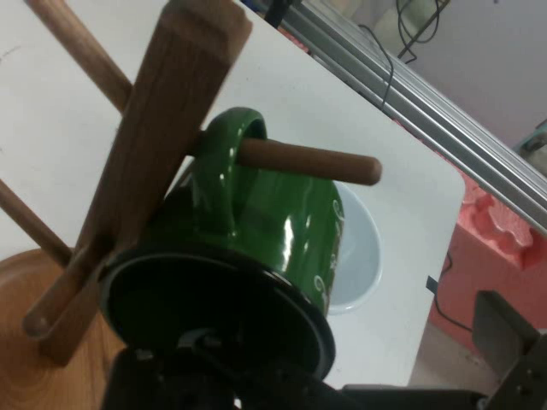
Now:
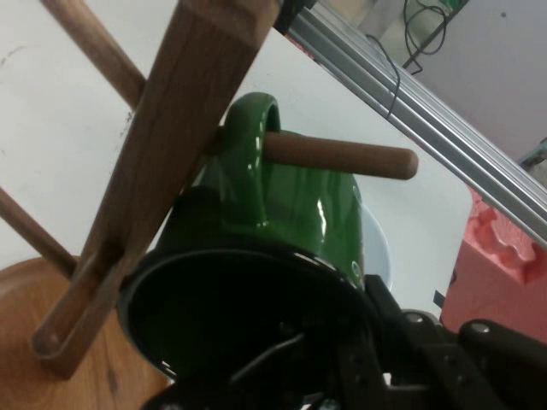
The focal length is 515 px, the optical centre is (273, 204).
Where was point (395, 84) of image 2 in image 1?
[388, 73]
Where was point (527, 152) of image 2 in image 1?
[524, 137]
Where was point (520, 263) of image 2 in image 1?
[518, 248]
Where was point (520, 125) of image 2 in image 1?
[516, 111]
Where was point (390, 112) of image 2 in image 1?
[384, 101]
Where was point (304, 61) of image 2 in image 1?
[297, 54]
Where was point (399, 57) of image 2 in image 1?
[393, 46]
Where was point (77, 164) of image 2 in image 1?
[72, 159]
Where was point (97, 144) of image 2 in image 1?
[92, 140]
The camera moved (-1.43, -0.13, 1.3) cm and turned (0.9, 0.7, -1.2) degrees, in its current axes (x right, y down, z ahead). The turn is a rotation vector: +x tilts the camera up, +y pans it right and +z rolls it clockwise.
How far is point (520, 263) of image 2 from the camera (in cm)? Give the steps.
In image 1: (518, 248)
Lens distortion: small
Corrected for the turn = (518, 248) rotated by (-0.9, -0.7, 1.2) degrees = (510, 261)
Shift in x = 510 - 520 = -10 px
Pixels from centre = 510 - 273 = 237 px
Depth = (focal length * move right - pixels from centre * move ahead) / shift = (515 * (-1.43) - 237 * 1.3) / (-10) = (-736.45 - 308.1) / (-10) = -1044.55 / (-10) = 104.5 cm
